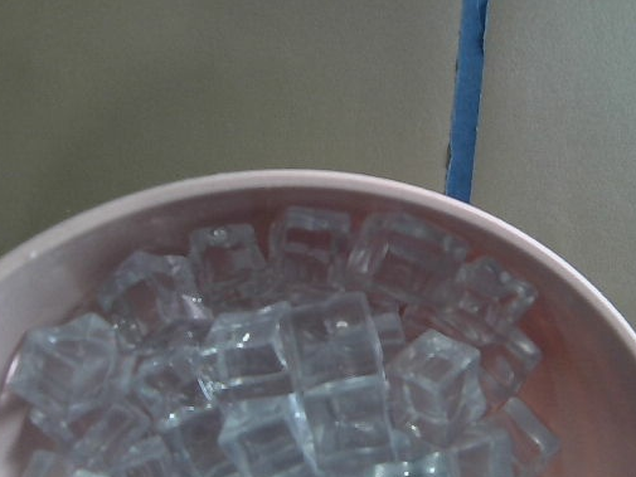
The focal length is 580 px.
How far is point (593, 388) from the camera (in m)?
0.164
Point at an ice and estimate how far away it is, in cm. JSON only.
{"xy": [436, 395], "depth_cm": 17.1}
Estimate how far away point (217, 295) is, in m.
0.173
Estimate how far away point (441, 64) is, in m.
0.219
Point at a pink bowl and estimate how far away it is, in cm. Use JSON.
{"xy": [624, 466], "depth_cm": 16.2}
